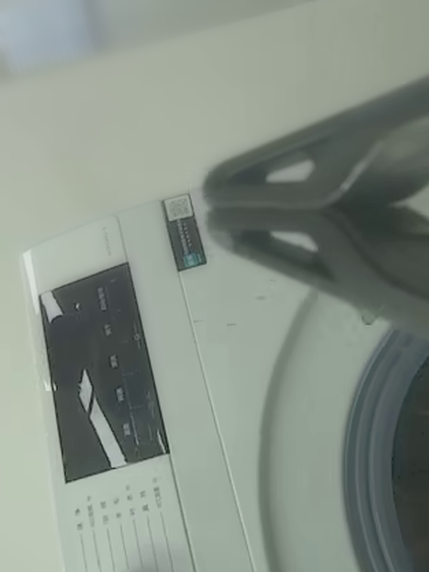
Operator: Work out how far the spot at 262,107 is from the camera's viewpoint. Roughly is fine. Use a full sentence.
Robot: The z-distance from the camera to the spot at 262,107 is 1.3 m.
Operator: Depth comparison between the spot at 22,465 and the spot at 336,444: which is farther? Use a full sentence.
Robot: Comparing the spot at 336,444 and the spot at 22,465, the more distant object is the spot at 22,465.
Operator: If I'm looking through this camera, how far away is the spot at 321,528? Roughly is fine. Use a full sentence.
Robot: From where the picture was taken, the spot at 321,528 is about 0.5 m away.
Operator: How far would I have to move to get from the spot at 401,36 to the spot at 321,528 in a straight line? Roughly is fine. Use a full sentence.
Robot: The straight-line distance between the spot at 401,36 and the spot at 321,528 is 1.1 m.
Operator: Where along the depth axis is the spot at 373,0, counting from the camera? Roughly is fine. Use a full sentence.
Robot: The photo places the spot at 373,0 at a depth of 1.3 m.
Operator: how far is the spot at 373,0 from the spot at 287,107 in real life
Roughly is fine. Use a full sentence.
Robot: The Euclidean distance from the spot at 287,107 to the spot at 373,0 measures 0.3 m.
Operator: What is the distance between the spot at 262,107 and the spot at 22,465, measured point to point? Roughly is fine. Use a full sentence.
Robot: The spot at 262,107 and the spot at 22,465 sit about 0.8 m from each other.
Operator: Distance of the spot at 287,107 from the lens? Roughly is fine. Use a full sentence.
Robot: In camera coordinates, the spot at 287,107 has a depth of 1.3 m.
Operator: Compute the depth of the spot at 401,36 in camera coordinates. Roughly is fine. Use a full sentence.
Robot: The spot at 401,36 has a depth from the camera of 1.3 m.
